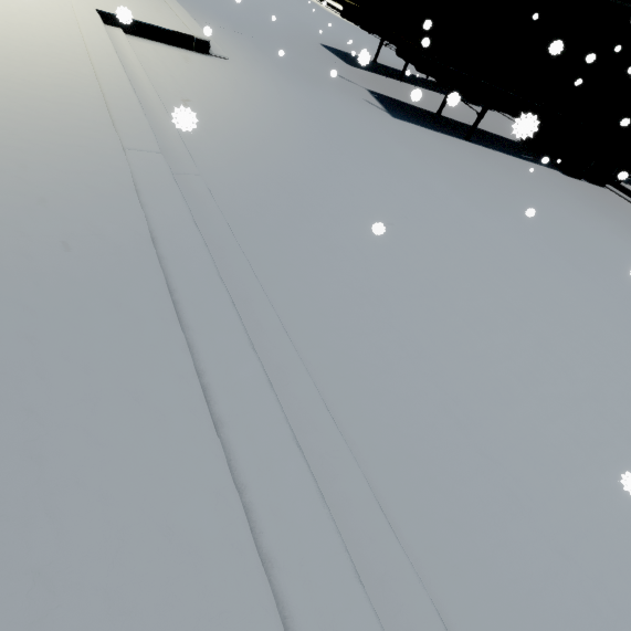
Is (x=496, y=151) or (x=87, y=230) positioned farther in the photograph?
(x=496, y=151)

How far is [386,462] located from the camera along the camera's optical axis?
2.33 m

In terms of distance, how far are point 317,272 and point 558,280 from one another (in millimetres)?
4056

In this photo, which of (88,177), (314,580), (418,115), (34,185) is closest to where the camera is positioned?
(314,580)

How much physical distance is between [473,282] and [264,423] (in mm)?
3416

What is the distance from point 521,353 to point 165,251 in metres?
3.48

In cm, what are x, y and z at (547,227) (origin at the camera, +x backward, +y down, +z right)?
(-682, -176, 460)

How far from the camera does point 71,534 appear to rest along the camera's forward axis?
4.58 feet

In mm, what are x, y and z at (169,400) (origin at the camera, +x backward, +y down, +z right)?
(-1851, 431, -745)

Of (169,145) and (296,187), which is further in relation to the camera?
(296,187)

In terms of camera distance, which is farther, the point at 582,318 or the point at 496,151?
the point at 496,151

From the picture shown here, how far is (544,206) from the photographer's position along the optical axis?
778 cm

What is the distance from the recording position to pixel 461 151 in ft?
28.5

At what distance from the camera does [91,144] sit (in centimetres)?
315

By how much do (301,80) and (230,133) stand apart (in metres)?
4.64

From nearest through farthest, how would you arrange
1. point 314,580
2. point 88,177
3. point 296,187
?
point 314,580 < point 88,177 < point 296,187

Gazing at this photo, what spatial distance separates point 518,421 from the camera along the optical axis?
295cm

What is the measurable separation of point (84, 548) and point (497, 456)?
2552 mm

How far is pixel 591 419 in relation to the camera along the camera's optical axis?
129 inches

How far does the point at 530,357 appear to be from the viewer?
363 cm

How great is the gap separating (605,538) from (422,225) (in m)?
3.76

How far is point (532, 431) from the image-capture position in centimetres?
292

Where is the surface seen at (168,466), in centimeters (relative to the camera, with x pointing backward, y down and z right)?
(-165, 68, -66)
